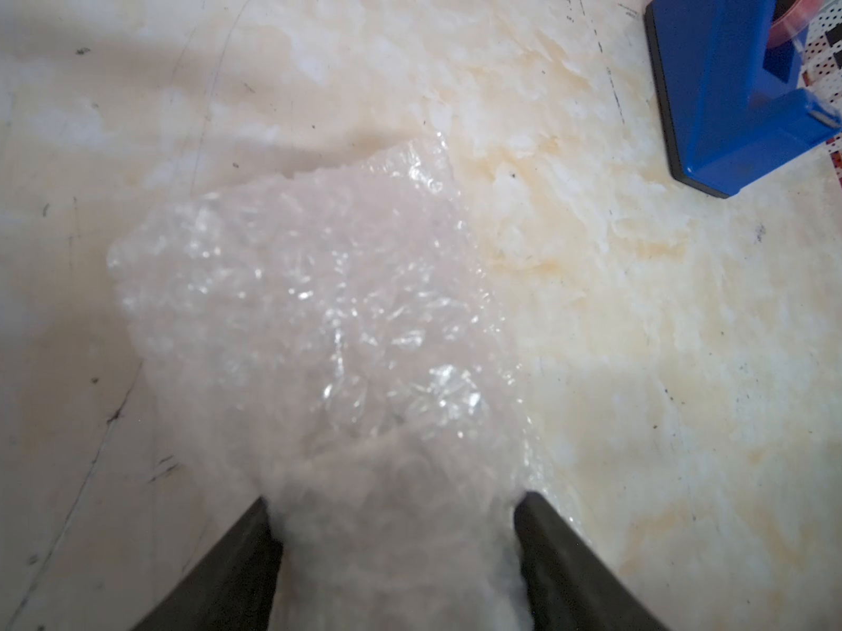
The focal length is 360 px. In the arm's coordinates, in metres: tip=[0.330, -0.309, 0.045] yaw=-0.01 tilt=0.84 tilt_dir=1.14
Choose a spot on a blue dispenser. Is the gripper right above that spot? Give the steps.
Blue dispenser: at (741, 121)
Spot straight below the gripper: (358, 491)
Offset right in the picture ≈ 0.223 m
Offset up in the picture ≈ 0.185 m
Picture right, in the arm's axes = (cos(yaw), sin(yaw)) = (cos(-0.01), sin(-0.01)) = (1.000, -0.010)
Picture up, in the arm's axes = (-sin(yaw), cos(yaw)) = (0.010, 1.000)
Move = offset right × picture right + offset up × picture up = 0.223 × (1.000, -0.010) + 0.185 × (0.010, 1.000) = (0.225, 0.183) m
Goal = tip + move = (0.330, -0.309) + (0.225, 0.183) = (0.555, -0.126) m
Distance to move = √(0.225² + 0.183²) = 0.290 m
Lined up (within 0.02 m)? 0.290 ≥ 0.02, so no
